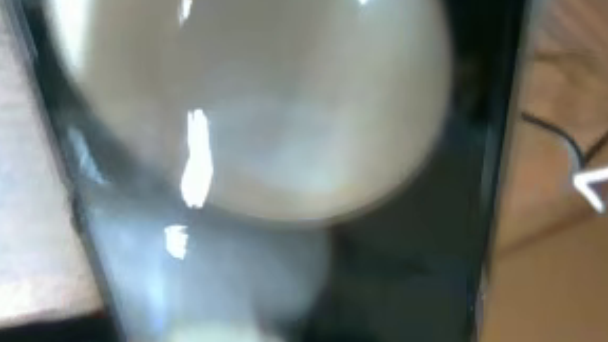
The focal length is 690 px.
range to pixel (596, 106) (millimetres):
394
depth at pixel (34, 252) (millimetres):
297
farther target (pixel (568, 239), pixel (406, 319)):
pixel (568, 239)
